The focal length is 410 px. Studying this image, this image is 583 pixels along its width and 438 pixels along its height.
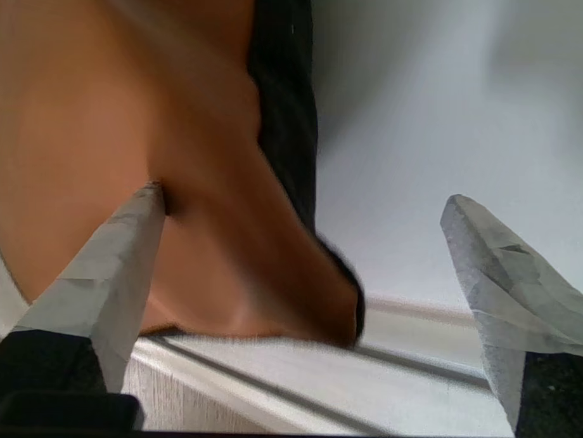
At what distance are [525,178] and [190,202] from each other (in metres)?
0.122

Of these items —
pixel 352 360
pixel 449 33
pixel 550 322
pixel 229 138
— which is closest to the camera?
pixel 550 322

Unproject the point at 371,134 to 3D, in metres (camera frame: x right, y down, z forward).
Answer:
(0.038, -0.040, 0.197)

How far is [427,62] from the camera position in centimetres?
17.7

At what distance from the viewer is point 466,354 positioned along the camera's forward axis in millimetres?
179

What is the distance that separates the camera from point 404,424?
0.193 metres

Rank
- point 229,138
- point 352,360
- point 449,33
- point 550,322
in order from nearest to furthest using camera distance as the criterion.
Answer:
point 550,322
point 229,138
point 449,33
point 352,360

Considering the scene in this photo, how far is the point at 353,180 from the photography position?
20.5cm

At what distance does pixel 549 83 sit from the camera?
0.149 metres

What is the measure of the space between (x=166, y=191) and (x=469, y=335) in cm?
14.0

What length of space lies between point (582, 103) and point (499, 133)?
2.7 centimetres

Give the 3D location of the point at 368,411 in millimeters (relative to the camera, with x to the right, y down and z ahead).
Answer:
(38, 96, 205)

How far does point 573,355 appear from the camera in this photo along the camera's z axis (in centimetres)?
7.4

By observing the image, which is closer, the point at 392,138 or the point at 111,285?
the point at 111,285

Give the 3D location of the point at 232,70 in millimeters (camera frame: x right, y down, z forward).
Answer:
(-20, -50, 136)

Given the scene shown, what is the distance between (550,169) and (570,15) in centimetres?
5.1

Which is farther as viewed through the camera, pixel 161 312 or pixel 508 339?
pixel 161 312

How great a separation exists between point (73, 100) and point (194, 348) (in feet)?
0.676

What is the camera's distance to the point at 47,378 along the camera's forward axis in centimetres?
6.4

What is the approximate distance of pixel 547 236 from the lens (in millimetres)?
152

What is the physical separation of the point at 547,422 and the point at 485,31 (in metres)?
0.141

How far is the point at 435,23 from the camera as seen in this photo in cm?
17.3

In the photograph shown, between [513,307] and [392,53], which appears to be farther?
[392,53]
